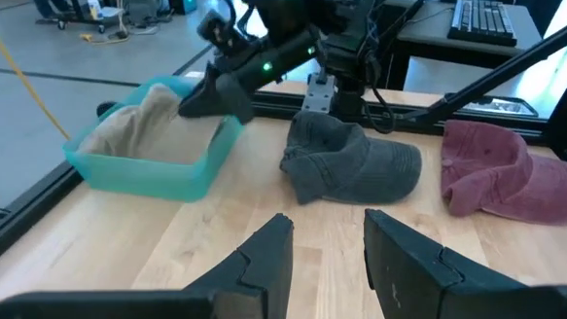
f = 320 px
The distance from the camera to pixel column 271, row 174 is 0.462 m.
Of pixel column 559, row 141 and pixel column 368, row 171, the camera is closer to pixel column 368, row 171.
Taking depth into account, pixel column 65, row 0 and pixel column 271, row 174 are 4.819 m apart.
